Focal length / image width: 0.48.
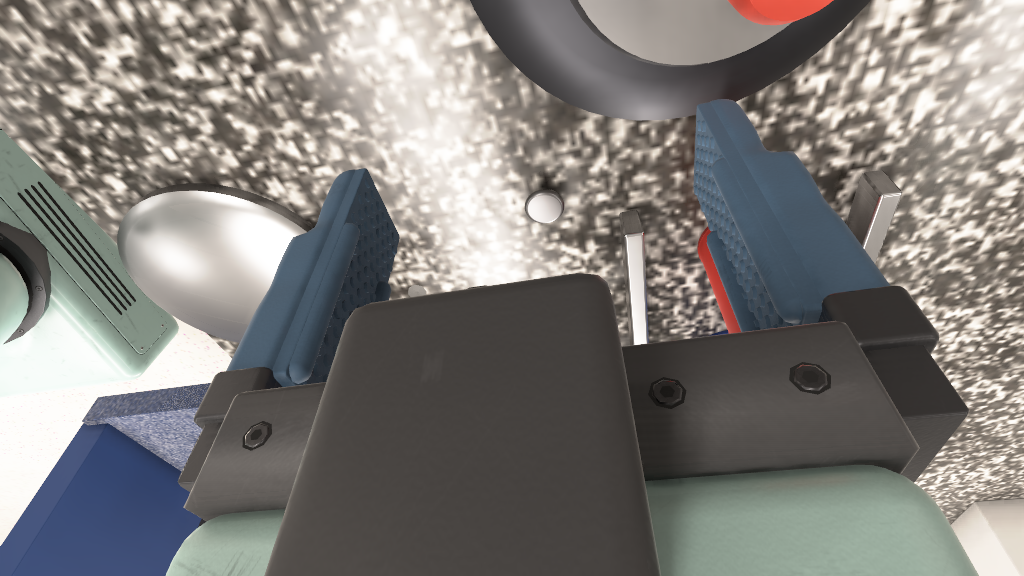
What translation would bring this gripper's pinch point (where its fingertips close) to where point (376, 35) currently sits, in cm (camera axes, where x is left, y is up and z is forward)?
(7.2, 8.9, 9.2)

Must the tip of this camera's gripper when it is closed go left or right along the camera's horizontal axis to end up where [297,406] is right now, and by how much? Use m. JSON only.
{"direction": "left", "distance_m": 0.040}

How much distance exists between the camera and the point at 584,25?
8.59 inches

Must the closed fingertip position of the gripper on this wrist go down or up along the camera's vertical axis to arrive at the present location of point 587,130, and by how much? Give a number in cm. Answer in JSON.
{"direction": "up", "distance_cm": 5.3}

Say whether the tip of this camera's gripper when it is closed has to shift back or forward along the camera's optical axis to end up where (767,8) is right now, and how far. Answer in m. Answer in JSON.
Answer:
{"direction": "back", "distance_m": 0.032}

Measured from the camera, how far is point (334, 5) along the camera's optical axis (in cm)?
23.8

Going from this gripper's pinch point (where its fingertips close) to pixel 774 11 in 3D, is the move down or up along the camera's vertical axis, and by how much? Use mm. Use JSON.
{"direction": "up", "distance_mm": 33}

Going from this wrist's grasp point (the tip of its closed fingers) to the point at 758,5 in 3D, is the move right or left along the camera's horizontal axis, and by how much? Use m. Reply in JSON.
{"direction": "right", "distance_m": 0.053}

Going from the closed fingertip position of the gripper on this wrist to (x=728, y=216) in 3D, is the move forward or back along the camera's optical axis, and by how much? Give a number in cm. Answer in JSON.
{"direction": "back", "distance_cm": 3.4}

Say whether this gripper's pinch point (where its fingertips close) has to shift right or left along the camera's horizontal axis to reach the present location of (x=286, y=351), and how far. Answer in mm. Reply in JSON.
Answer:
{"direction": "left", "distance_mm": 52}

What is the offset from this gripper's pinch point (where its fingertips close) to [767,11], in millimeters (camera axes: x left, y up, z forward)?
(-56, 33, -31)

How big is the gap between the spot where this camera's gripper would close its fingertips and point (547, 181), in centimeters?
15.4

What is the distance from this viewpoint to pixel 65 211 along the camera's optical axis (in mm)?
524

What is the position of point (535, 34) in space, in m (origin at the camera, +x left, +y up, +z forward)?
(-0.010, 0.111, 0.223)

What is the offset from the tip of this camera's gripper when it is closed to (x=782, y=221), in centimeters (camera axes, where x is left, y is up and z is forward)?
(-4.6, -2.1, -5.6)

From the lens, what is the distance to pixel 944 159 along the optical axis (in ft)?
0.955

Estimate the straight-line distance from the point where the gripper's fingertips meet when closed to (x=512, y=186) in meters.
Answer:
0.156

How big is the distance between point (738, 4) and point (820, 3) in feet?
0.060
